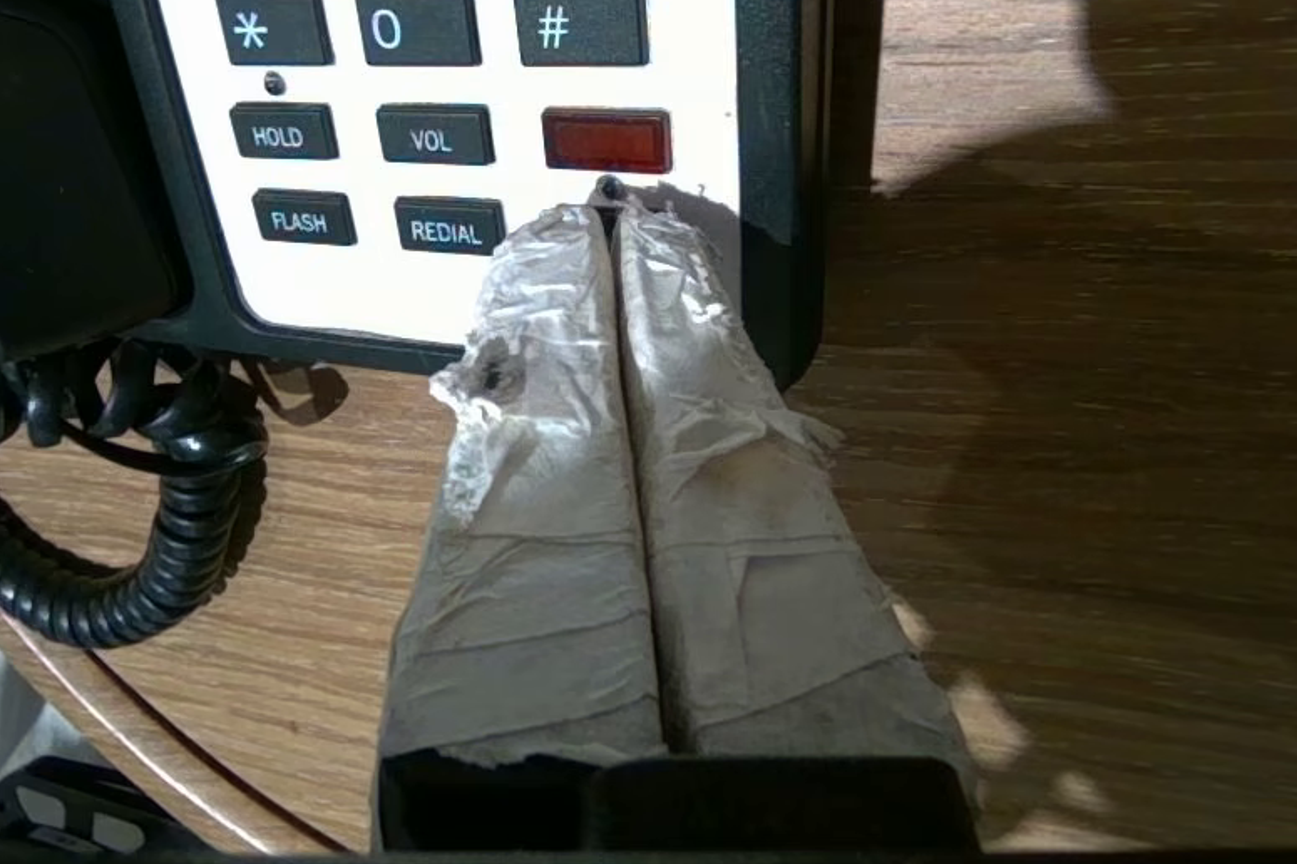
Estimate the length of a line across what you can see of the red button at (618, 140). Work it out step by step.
Real size ≈ 1.4 cm
Endpoints: (545, 138), (670, 143)
Size in the image = √((670 − 545)² + (143 − 138)²) = 125 px
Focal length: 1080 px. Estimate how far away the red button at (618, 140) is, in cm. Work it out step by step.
Depth = focal length × real size / size in the image = 1080 × 1.4 / 125 = 12.1 cm
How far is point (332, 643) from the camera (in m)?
0.221
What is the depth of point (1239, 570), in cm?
14.2
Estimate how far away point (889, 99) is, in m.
0.139
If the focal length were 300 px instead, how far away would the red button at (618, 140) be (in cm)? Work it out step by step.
Depth = focal length × real size / size in the image = 300 × 1.4 / 125 = 3.4 cm
